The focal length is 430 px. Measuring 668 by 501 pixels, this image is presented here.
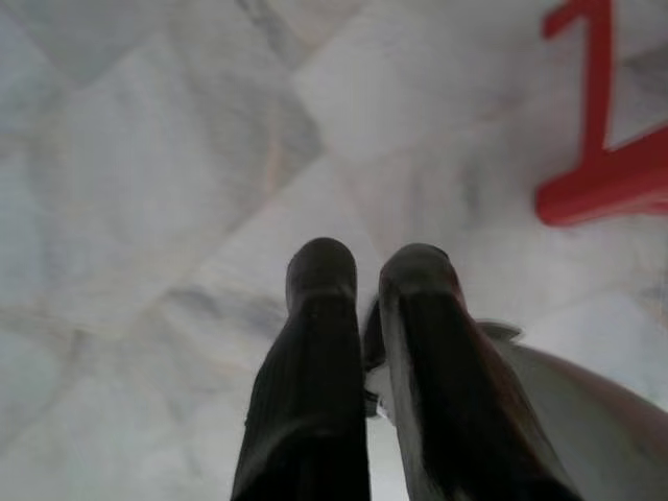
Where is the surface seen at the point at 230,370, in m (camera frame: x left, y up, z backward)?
(0.166, -0.188, -0.656)

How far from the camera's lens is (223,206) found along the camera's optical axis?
2.169 feet

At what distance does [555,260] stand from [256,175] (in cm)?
48.0

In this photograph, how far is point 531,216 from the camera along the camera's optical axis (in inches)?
25.67

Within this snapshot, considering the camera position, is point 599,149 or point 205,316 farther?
point 205,316

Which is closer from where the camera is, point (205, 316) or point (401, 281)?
point (401, 281)

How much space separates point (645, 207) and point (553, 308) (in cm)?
20.4

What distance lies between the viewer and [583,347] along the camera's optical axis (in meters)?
0.644

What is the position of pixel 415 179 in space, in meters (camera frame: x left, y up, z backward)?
(-0.121, 0.108, -0.656)

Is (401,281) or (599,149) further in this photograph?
(599,149)

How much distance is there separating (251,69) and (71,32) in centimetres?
40.1

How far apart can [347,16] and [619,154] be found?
0.444 m

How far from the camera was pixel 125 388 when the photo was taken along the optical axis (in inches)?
25.93

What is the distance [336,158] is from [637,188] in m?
0.392

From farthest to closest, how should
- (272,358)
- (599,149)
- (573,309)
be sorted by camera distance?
(573,309) > (599,149) > (272,358)

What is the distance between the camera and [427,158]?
0.658 metres

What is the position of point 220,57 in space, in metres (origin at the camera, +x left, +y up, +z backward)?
(0.185, 0.302, -0.670)

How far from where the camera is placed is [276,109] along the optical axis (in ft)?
2.173

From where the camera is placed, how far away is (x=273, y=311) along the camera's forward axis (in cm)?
65.7

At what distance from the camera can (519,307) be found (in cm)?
64.6

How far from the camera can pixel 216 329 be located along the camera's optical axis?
0.658 meters

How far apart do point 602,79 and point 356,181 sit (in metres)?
0.348

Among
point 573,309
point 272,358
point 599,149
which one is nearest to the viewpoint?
point 272,358
